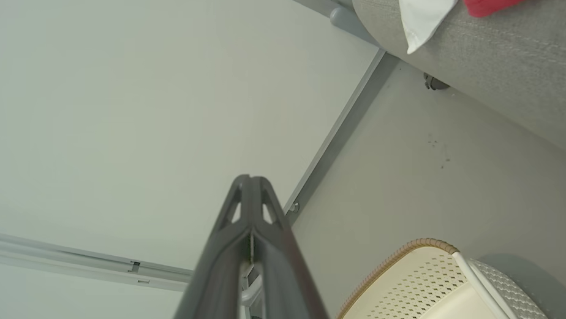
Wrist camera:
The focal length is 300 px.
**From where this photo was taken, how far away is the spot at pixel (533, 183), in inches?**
19.0 in

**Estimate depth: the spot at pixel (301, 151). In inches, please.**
35.7 in

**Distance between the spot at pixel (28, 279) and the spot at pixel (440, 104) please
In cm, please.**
115.3 cm

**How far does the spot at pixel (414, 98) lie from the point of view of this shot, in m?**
0.740 m

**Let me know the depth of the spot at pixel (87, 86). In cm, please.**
67.7 cm

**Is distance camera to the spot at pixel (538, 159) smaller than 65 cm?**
Yes

